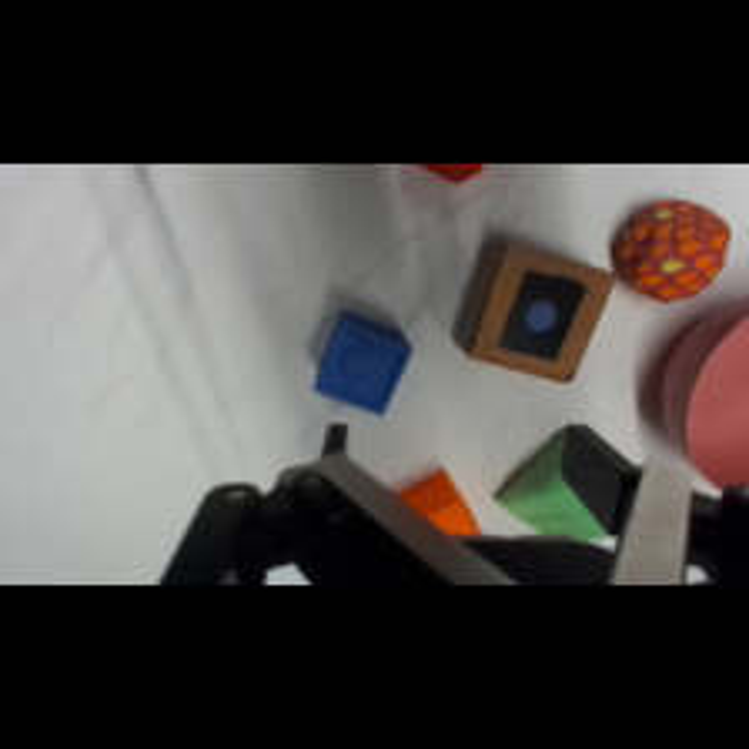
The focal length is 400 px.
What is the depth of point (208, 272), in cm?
31.4
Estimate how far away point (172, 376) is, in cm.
33.6
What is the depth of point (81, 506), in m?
0.367
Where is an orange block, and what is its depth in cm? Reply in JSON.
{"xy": [439, 499], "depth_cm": 34.0}
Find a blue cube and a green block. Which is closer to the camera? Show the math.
Blue cube: pixel (362, 366), depth ≈ 29.3 cm
Green block: pixel (540, 496), depth ≈ 34.4 cm
Depths: 29.3 < 34.4
Answer: blue cube
